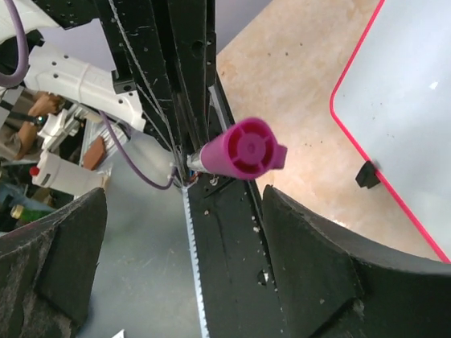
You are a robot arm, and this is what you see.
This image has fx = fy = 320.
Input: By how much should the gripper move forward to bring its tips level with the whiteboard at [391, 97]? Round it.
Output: 16 centimetres.
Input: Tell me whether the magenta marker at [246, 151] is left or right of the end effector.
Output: Right.
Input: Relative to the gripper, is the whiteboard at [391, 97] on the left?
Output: No.
